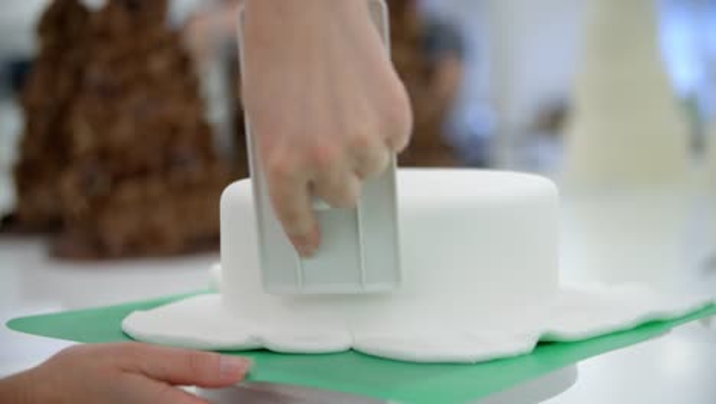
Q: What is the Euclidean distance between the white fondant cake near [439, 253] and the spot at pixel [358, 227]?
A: Approximately 2.4 inches.
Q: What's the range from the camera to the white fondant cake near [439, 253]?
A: Approximately 35.7 inches.
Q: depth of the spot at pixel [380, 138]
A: Approximately 31.8 inches.
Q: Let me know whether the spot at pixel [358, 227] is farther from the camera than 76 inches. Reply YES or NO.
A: NO.
